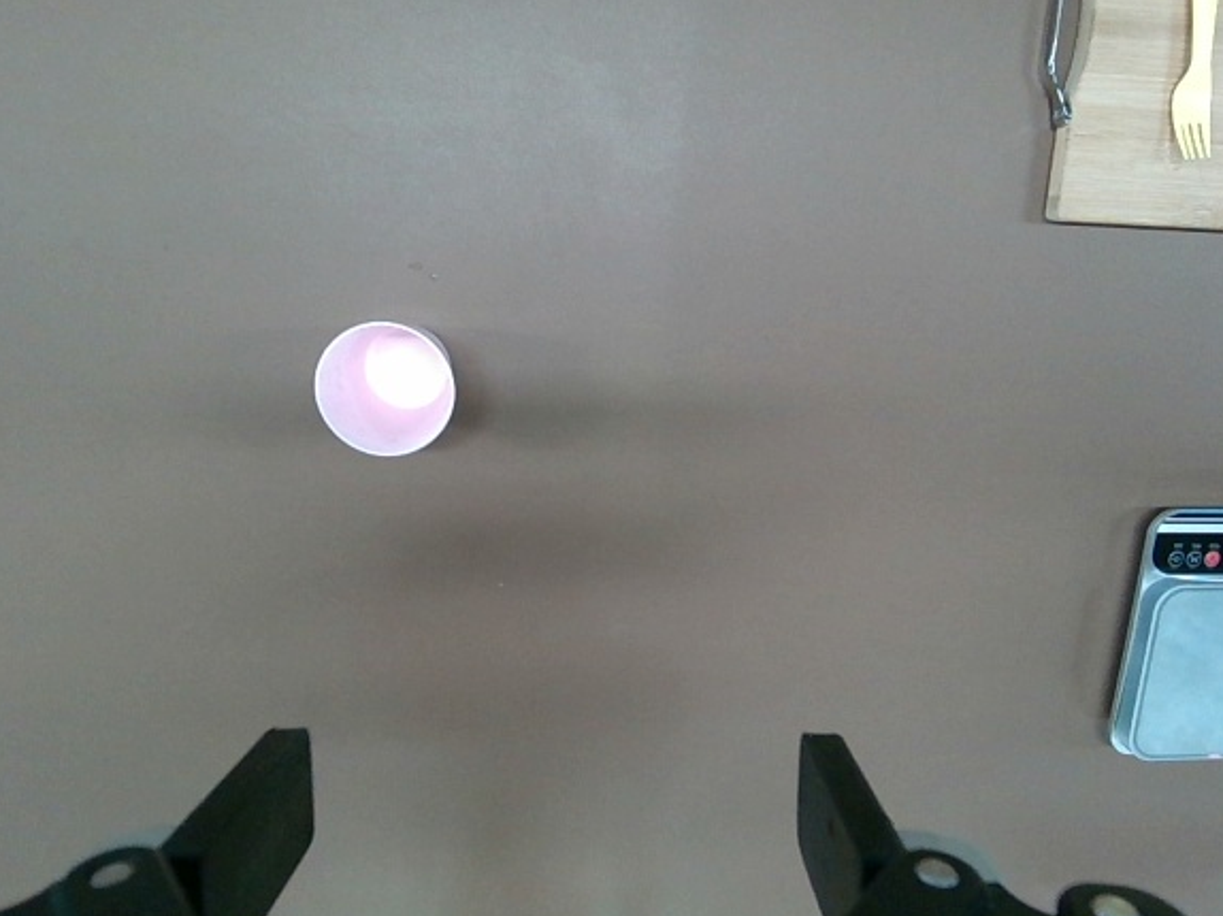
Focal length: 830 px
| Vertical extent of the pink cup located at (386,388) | 6.4 centimetres |
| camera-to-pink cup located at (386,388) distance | 53.3 centimetres |
